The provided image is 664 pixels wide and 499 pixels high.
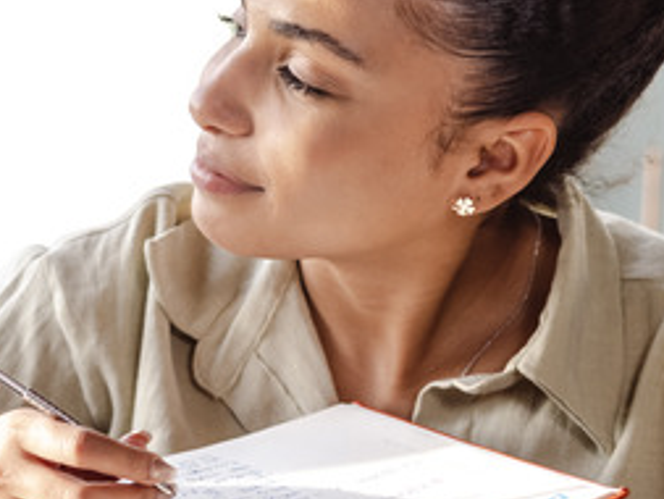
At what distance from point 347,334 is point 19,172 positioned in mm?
909

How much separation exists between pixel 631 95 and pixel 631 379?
0.22 meters

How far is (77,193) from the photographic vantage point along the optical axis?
238 centimetres

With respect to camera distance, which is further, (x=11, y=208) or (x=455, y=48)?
(x=11, y=208)

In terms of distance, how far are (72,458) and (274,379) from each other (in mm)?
359

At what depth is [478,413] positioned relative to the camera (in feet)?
4.58

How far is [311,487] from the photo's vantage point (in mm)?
1179

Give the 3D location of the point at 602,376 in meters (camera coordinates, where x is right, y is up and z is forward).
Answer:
(0.19, -0.09, 1.37)

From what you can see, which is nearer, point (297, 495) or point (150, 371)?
point (297, 495)

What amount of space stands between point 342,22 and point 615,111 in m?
0.24

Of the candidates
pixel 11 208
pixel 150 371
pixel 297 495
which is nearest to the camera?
pixel 297 495

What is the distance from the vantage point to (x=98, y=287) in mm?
1410

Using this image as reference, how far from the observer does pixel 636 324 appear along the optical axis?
140cm

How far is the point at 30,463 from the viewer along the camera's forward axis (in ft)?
3.62

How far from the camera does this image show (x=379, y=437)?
1246mm

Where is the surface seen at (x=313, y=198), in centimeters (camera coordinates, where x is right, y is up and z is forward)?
(-1, 4, 134)

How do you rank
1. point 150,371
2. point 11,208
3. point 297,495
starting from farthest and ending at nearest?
point 11,208, point 150,371, point 297,495

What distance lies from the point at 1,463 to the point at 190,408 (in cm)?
30

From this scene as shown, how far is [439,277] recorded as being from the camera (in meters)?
1.45

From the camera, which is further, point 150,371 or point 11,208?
point 11,208

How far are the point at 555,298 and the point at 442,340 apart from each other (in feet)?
0.38

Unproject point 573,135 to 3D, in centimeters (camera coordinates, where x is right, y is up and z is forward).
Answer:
(18, 8, 145)

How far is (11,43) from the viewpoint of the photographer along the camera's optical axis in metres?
2.20
